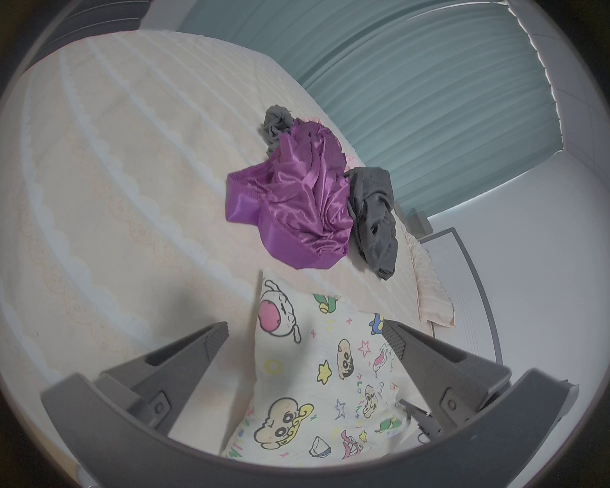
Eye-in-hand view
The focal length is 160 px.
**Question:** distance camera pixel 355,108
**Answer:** 104.2cm

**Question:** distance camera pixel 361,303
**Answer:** 30.5cm

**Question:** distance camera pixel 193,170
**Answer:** 14.8cm

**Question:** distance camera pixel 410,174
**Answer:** 130.9cm

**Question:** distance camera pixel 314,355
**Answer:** 12.2cm

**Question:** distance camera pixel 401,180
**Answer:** 137.5cm

